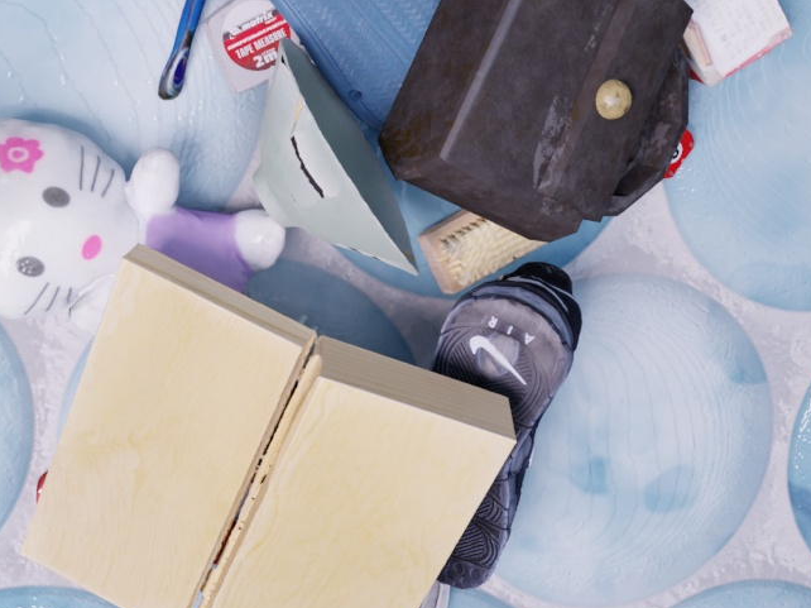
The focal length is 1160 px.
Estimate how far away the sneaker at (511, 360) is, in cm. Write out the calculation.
Edge pixels: (556, 265), (439, 582)
True span across the line of sight ≈ 23.8 cm
Span in pixels = √((556 - 439)² + (582 - 265)²) = 338 px
Depth = focal length × true span / span in pixels = 1160 × 23.8 / 338 = 81.7 cm
